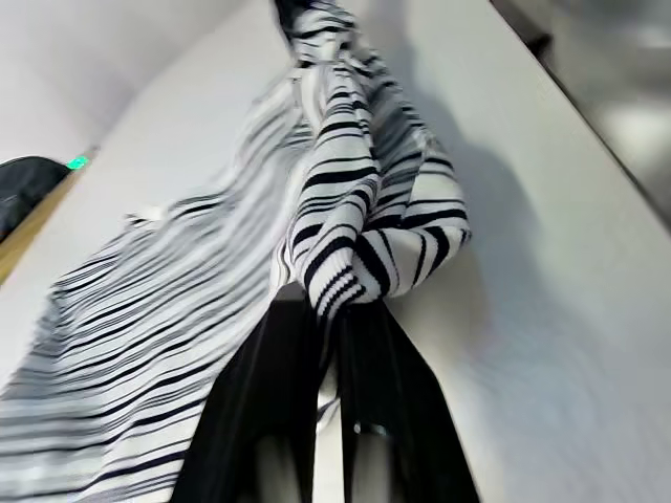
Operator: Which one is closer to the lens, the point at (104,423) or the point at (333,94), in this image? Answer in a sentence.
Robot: Looking at the point at (104,423) and the point at (333,94), the camera sits closer to the point at (333,94).
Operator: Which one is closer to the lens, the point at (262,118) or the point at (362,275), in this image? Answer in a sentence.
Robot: Looking at the point at (262,118) and the point at (362,275), the camera sits closer to the point at (362,275).
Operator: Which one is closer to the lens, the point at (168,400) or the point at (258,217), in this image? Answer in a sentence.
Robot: Looking at the point at (168,400) and the point at (258,217), the camera sits closer to the point at (168,400).
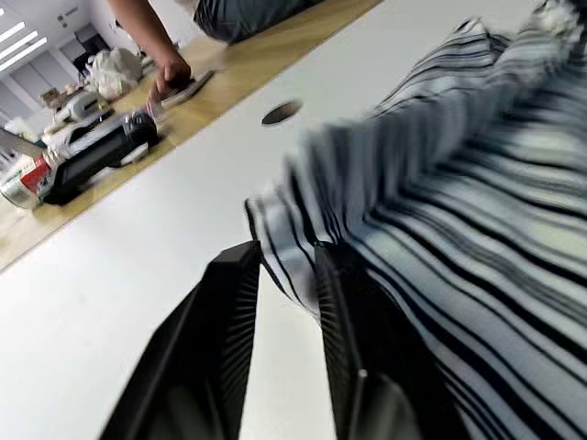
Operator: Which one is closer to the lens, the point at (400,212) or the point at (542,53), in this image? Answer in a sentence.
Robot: Looking at the point at (400,212) and the point at (542,53), the camera sits closer to the point at (400,212).
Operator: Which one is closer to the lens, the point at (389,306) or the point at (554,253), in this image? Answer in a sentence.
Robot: Looking at the point at (389,306) and the point at (554,253), the camera sits closer to the point at (389,306).
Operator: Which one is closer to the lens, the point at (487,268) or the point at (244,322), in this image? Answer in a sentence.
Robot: Looking at the point at (487,268) and the point at (244,322), the camera sits closer to the point at (244,322).
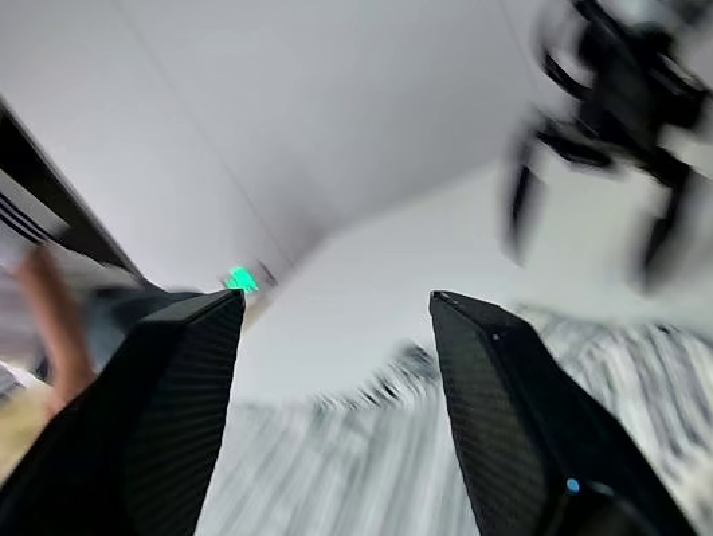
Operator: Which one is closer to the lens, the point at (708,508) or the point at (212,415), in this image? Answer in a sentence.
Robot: Looking at the point at (708,508) and the point at (212,415), the camera sits closer to the point at (212,415).
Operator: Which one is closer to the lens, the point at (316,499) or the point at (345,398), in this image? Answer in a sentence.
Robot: Looking at the point at (316,499) and the point at (345,398), the camera sits closer to the point at (316,499).
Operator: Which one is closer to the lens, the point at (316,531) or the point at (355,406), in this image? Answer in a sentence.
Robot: Looking at the point at (316,531) and the point at (355,406), the camera sits closer to the point at (316,531).
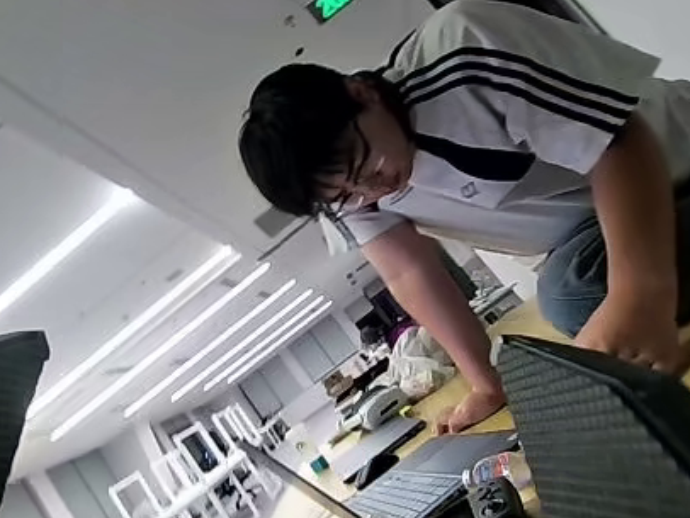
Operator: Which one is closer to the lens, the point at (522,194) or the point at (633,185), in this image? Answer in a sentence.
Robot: Looking at the point at (522,194) and the point at (633,185), the camera sits closer to the point at (633,185).
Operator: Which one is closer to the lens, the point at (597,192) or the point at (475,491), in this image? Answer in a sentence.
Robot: Looking at the point at (597,192) and the point at (475,491), the camera sits closer to the point at (475,491).
